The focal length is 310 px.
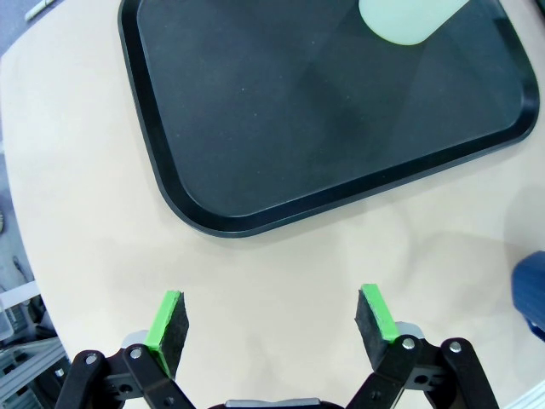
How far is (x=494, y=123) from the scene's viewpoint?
0.681 feet

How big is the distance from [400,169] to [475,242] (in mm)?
95

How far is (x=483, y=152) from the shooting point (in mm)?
202

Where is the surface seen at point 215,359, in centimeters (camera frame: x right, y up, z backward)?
(-4.8, -12.8, -24.1)

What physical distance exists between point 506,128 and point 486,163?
1.57 inches

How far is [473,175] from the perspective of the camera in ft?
0.707

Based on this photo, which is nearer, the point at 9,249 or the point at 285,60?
the point at 285,60

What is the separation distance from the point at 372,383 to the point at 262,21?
9.69 inches

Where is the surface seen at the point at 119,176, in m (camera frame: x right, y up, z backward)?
(-0.126, 0.027, -0.233)

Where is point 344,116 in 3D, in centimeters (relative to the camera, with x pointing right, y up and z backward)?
(5.4, 6.9, -21.7)

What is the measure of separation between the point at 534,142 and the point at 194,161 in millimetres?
306

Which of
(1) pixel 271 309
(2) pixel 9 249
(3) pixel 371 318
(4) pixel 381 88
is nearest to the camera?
(3) pixel 371 318

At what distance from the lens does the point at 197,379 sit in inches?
9.61

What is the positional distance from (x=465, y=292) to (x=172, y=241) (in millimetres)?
250

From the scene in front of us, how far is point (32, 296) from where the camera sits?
1088 mm

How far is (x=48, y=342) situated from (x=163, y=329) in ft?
4.878

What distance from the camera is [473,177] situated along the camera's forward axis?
0.707ft

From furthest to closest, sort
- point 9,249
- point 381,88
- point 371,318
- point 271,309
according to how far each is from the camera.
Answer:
point 9,249 → point 271,309 → point 381,88 → point 371,318

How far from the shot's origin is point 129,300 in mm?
242

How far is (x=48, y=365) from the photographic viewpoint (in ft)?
3.294

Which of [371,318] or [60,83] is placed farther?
[60,83]

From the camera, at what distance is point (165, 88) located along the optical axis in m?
0.223

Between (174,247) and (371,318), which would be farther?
(174,247)
